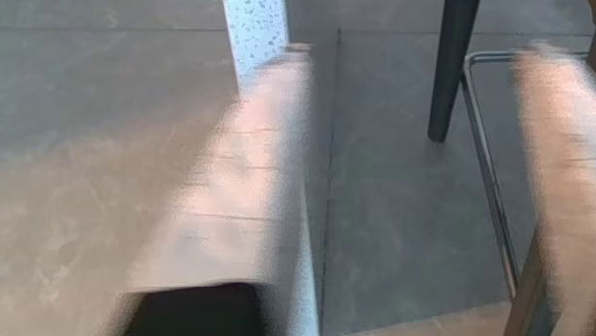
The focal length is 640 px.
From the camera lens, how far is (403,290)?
0.801 metres

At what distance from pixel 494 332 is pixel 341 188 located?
280 mm

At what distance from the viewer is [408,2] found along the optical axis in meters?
1.158

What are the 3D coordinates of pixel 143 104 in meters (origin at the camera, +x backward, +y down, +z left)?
(-1.033, -0.103, 0.241)

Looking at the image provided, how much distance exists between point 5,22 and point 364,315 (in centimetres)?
85.5

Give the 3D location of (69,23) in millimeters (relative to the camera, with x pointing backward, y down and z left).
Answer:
(-1177, -265, 411)

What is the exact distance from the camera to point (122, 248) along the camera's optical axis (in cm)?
86.6

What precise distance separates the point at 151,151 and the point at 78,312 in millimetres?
255

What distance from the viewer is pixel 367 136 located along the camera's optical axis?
96.1 cm

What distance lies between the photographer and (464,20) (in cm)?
74.7

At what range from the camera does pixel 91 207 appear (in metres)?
0.911

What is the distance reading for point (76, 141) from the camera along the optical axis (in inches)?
38.95

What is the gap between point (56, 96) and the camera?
1055mm

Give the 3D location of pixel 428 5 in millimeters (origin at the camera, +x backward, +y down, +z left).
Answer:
(-1148, -302, -244)

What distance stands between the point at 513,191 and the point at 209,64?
53.5cm

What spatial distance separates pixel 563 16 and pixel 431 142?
0.412 meters

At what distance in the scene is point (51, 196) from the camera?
3.045 feet

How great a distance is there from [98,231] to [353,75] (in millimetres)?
455
